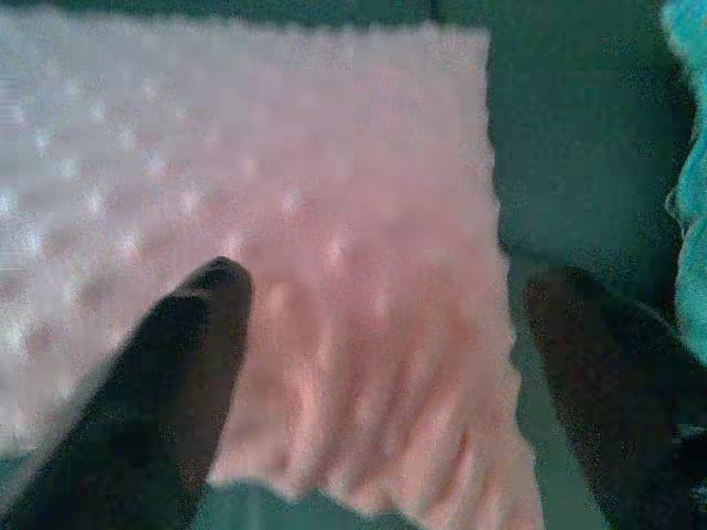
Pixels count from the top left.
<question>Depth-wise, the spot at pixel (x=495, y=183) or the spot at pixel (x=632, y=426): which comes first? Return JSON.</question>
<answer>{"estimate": "spot at pixel (x=632, y=426)"}</answer>
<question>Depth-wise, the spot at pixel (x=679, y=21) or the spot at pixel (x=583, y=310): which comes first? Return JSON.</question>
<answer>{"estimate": "spot at pixel (x=583, y=310)"}</answer>
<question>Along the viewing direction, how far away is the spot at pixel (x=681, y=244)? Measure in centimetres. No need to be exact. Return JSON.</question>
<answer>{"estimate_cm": 24}</answer>
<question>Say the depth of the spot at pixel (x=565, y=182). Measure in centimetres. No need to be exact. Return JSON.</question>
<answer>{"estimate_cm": 25}</answer>
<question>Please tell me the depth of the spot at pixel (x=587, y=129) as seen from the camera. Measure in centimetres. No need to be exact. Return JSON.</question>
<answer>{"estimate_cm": 27}</answer>
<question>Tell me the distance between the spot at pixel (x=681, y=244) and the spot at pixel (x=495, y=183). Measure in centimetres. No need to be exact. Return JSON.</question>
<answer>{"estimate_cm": 11}</answer>
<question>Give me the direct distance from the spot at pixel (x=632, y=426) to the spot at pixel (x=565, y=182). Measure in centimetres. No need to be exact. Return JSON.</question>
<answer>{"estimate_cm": 21}</answer>
